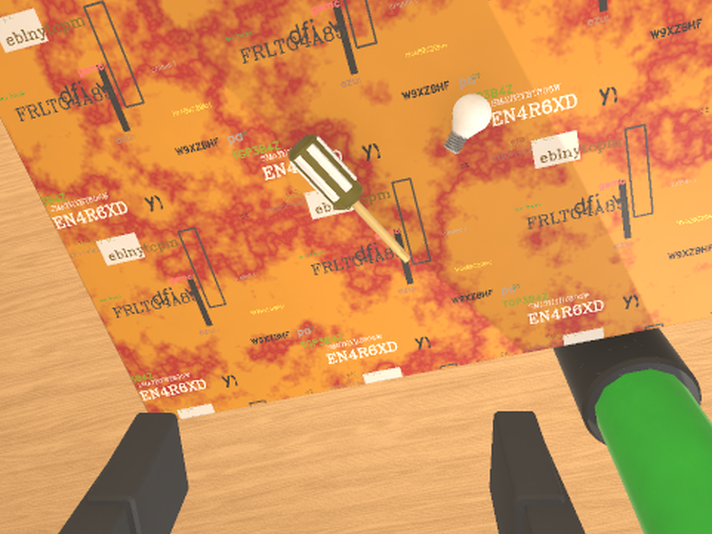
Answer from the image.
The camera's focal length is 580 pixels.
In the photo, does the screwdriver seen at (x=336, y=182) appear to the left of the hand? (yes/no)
yes

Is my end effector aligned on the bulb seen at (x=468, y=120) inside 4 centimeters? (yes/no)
no

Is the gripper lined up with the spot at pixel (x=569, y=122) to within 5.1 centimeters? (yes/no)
no

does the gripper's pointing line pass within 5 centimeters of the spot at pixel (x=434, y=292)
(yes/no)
no

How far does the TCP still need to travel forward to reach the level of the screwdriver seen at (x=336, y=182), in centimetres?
26.3 centimeters

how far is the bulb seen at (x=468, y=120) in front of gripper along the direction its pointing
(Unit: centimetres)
26.1 centimeters

